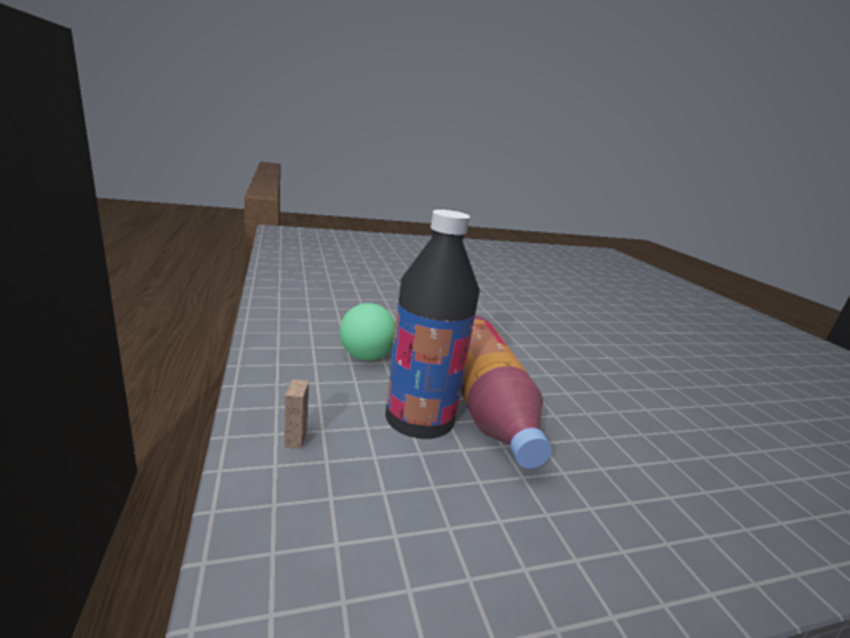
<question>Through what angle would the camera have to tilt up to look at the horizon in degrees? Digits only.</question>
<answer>23</answer>
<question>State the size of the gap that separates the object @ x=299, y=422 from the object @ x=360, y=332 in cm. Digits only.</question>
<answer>12.0</answer>
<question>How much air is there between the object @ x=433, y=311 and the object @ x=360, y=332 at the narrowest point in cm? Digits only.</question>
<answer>5.9</answer>
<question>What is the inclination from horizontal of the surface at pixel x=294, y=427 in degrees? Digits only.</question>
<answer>90</answer>
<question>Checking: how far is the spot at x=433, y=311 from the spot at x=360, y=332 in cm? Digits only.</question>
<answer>15.3</answer>
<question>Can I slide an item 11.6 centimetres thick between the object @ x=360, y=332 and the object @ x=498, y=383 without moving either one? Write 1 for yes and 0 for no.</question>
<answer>0</answer>
